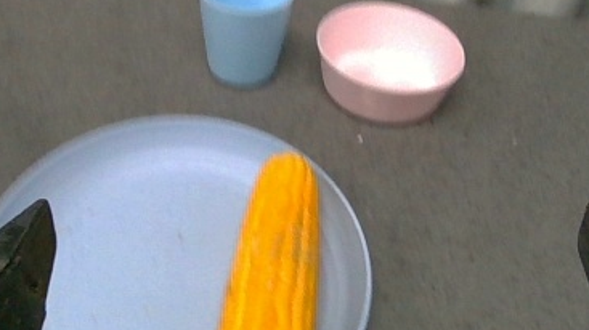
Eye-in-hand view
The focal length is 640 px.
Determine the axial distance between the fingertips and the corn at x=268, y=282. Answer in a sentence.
Along the gripper's pointing direction, the corn at x=268, y=282 lies ahead of the fingertips by 0.156 meters.
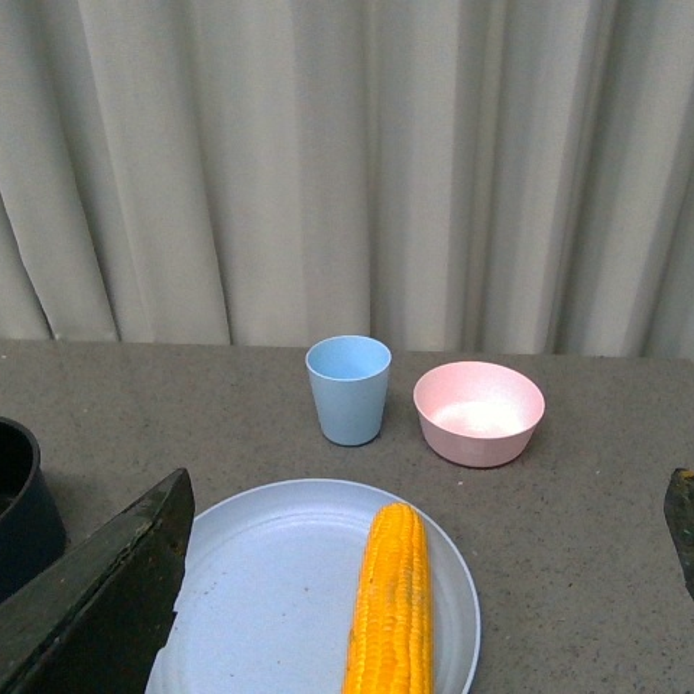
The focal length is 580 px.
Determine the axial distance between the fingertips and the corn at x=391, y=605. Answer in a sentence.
Along the gripper's pointing direction, the corn at x=391, y=605 lies ahead of the fingertips by 0.143 meters.
